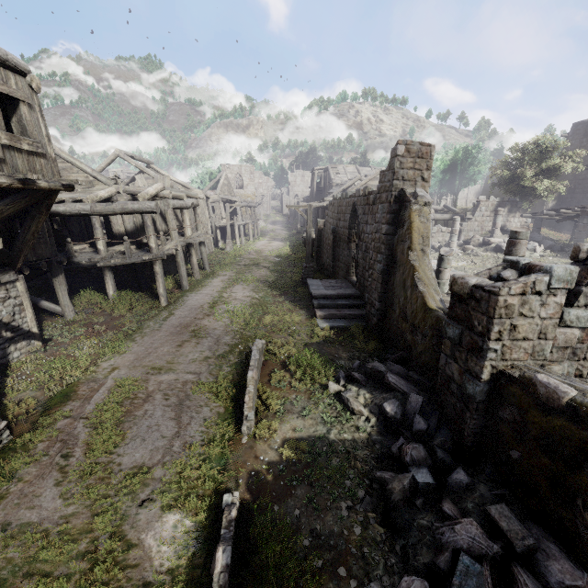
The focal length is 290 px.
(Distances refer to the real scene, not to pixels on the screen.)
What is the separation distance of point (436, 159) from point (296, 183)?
4730 centimetres

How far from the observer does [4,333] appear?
30.6ft

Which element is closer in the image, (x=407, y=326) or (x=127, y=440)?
(x=127, y=440)

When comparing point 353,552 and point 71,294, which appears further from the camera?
point 71,294

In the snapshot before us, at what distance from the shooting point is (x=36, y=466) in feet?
19.6

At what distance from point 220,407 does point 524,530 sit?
249 inches

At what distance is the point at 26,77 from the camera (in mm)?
7973

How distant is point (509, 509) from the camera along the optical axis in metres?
4.80

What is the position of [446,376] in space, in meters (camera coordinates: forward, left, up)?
(6.78, -3.53, -1.90)

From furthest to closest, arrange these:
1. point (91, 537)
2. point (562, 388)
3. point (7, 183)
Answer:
point (7, 183) > point (91, 537) > point (562, 388)

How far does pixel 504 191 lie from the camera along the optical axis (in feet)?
94.9

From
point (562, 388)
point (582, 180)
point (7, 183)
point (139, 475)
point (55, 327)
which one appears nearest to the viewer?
point (562, 388)

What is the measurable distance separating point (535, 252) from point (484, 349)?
20373 mm

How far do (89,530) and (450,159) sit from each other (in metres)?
43.2

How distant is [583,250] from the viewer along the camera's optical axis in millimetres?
5969

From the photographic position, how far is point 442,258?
40.6 feet

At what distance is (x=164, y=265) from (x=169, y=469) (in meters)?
15.6

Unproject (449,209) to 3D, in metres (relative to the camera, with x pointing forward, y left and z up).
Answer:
(28.20, -14.94, 8.15)

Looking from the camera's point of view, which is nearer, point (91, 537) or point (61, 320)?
point (91, 537)

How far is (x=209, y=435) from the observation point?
22.3 feet

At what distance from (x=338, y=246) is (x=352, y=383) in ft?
37.7

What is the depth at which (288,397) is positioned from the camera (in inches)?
321

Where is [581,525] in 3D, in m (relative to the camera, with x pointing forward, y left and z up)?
(4.12, -4.03, -3.25)
